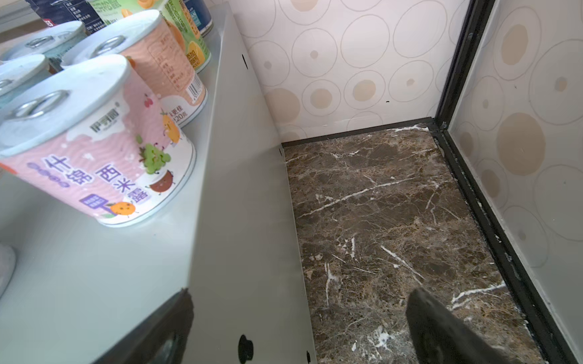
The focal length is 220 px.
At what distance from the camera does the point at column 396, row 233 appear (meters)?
About 0.437 m.
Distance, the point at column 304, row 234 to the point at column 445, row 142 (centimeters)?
Around 42.7 cm, point to point.
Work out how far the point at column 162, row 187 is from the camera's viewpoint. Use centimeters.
13.7 cm or so.
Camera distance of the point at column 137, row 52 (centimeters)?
That's 14.9 cm.
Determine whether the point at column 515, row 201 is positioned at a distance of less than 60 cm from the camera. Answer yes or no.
yes
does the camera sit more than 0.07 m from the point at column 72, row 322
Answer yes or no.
yes
